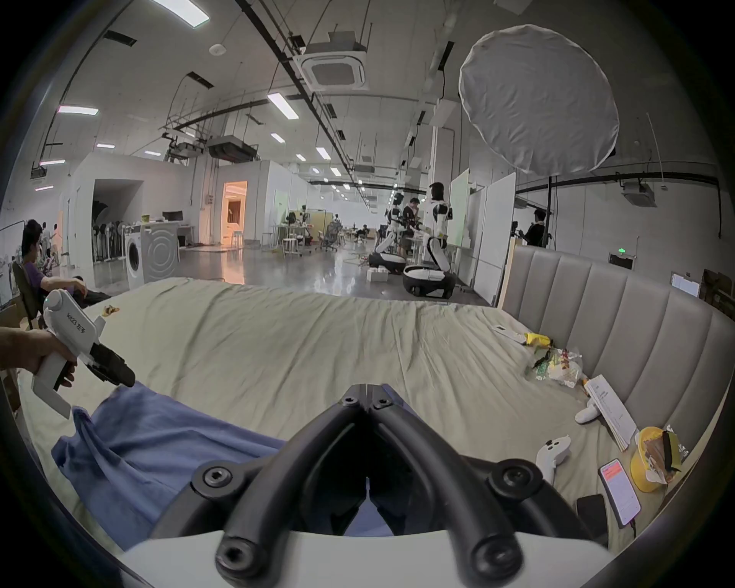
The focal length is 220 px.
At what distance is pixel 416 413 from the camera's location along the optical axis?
0.353 m

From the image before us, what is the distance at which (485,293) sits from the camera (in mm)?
2788

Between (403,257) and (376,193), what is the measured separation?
3.626 metres

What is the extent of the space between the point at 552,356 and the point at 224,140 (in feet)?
25.725

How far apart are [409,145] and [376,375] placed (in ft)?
25.490

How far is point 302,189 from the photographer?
686.7cm

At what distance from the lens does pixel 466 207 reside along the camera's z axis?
336.6 cm

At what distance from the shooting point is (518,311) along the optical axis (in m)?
0.842

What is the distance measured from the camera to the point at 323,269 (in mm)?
4171

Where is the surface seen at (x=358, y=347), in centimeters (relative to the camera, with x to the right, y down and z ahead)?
(-2.7, 14.1, 57.2)

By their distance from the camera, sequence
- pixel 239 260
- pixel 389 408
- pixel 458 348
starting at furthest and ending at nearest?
pixel 239 260 > pixel 458 348 > pixel 389 408

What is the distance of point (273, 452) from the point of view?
0.243m

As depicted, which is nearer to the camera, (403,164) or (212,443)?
(212,443)

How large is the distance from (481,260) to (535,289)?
259.0 centimetres

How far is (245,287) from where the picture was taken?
0.951 metres

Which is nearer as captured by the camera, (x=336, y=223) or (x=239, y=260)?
(x=239, y=260)

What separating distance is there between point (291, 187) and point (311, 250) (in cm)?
287.5

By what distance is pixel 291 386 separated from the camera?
1.288 ft

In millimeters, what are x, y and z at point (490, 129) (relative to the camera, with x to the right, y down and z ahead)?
(645, -869, 801)

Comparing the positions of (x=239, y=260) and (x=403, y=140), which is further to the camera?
(x=403, y=140)

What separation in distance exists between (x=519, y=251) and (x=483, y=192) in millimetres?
2846

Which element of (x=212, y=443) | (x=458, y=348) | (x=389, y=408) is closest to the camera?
(x=389, y=408)

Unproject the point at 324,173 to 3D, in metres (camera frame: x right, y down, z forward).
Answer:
(-1.547, -4.283, 6.873)
